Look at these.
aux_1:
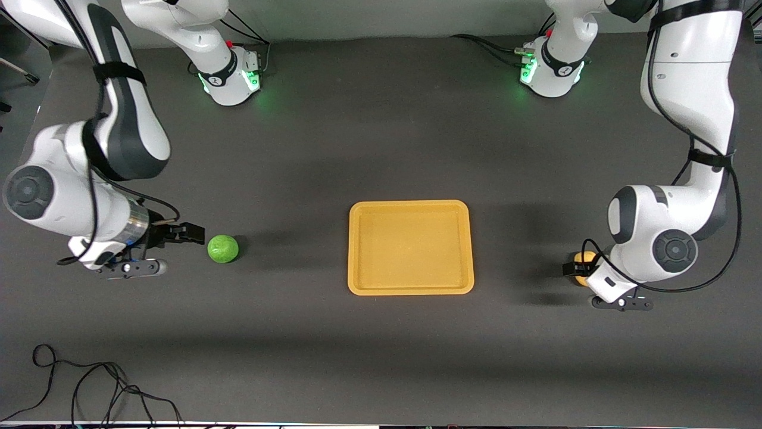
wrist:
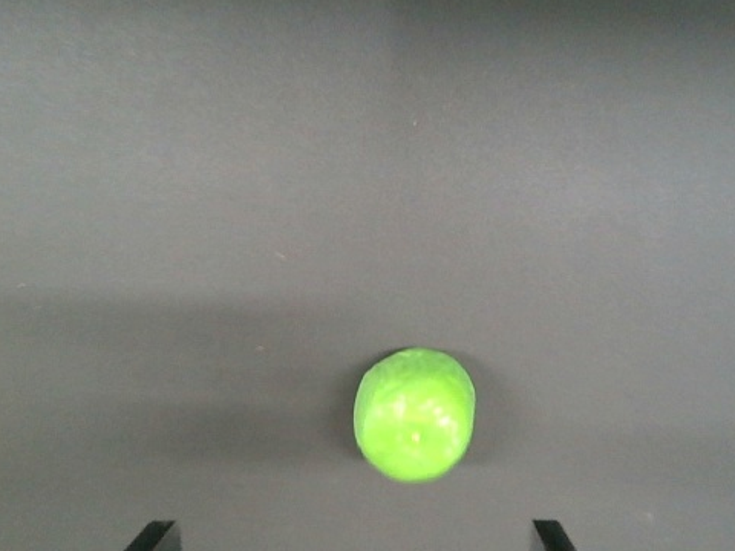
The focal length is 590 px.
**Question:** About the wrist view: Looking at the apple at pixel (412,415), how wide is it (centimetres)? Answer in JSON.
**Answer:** {"answer_cm": 7}

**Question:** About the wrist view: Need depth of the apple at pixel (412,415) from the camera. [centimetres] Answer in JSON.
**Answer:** {"answer_cm": 32}

